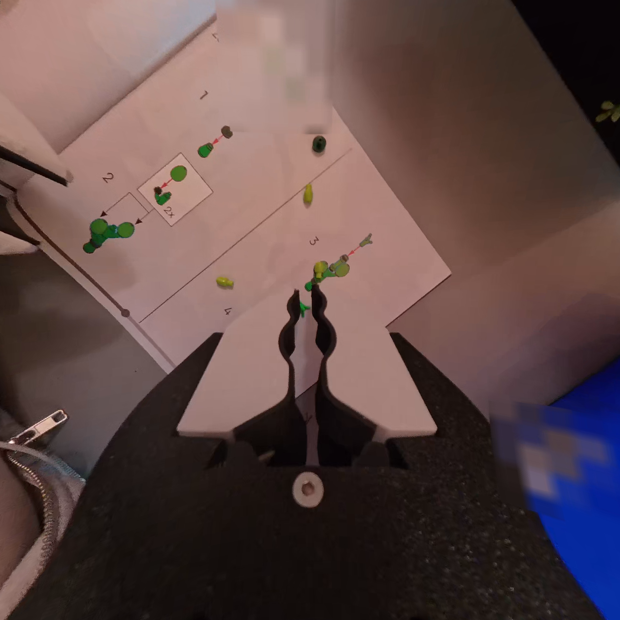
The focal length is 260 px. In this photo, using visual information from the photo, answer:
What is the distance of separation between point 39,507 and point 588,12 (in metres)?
0.394

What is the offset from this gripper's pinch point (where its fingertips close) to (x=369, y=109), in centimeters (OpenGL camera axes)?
(3.6, 10.6, -0.7)

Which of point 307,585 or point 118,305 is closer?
point 307,585

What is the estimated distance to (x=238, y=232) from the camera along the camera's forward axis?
15.4 cm

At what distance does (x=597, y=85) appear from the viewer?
14.2 centimetres

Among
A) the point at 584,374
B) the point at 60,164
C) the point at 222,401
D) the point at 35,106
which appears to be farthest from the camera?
the point at 584,374

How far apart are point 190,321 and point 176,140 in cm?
10.3

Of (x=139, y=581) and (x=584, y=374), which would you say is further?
(x=584, y=374)

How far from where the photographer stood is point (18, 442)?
15.1 cm

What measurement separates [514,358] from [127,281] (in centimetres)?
24.5

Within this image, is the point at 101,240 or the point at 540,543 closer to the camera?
the point at 540,543

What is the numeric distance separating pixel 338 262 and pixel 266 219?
0.162ft

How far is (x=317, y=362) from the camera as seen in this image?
0.538 feet

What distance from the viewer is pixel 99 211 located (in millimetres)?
148

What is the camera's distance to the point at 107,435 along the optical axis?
6.38 inches

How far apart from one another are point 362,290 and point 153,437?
5.05 inches

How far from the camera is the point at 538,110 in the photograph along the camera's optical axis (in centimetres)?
15.4

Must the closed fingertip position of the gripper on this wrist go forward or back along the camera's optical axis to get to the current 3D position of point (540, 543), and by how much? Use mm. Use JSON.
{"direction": "back", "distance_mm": 97}

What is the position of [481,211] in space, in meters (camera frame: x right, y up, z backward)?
(0.105, 0.060, -0.159)

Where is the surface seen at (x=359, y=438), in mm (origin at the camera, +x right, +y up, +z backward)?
(13, -34, -68)

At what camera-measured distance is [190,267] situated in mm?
155

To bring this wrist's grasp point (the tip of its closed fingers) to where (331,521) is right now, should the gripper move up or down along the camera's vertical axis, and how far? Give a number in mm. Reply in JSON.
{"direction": "down", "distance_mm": 47}

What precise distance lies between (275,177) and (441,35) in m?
0.123

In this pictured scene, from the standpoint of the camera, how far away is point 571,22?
134 millimetres

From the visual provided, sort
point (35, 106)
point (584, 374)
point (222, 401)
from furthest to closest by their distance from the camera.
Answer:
point (584, 374) → point (35, 106) → point (222, 401)

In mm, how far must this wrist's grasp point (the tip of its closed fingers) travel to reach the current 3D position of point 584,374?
192

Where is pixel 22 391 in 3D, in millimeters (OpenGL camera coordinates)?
(-174, -49, -157)
